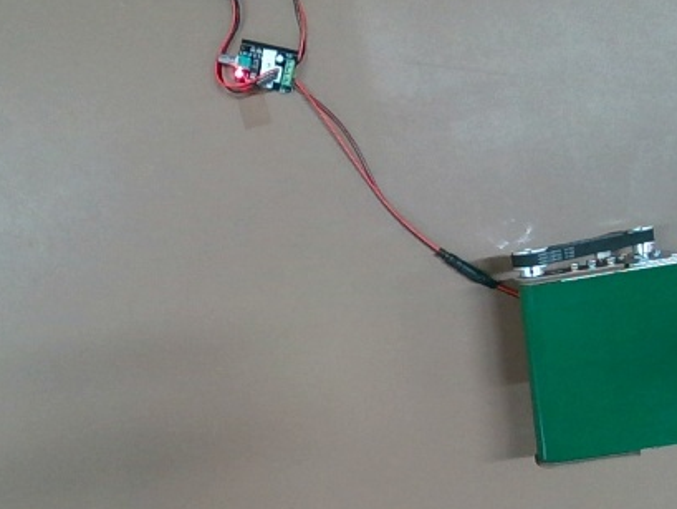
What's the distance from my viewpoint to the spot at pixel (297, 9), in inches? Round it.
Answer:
about 22 in
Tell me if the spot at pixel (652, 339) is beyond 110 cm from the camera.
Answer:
no
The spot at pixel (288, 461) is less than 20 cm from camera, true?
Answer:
no
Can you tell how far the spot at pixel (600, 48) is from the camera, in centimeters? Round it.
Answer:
about 56 cm
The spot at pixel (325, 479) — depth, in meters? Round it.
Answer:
about 0.59 m
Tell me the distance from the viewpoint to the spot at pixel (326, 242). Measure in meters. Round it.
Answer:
about 0.57 m
